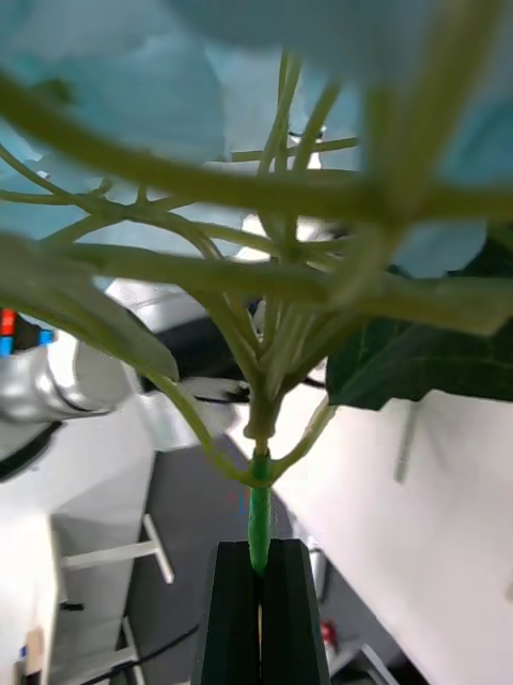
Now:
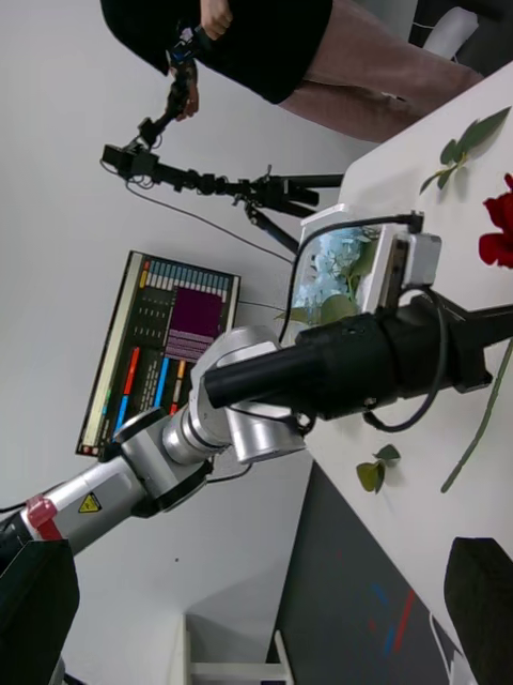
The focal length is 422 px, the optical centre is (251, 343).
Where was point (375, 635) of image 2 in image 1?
[234, 504]
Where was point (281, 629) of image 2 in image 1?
[151, 513]
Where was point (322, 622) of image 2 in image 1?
[187, 501]
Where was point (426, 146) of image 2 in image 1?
out of view
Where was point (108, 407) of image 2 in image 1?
out of view
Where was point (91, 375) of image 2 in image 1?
out of view
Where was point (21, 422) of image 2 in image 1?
out of view
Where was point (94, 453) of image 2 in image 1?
out of view
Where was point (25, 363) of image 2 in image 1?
out of view
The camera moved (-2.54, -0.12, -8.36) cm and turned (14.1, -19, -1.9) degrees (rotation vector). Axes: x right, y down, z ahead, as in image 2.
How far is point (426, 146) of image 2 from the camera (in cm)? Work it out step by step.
In image 1: out of view, so can't triangulate
Depth by eye ≈ 73.9 cm
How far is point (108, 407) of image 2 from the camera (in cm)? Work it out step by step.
In image 1: out of view, so can't triangulate
Depth by eye ≈ 207.4 cm
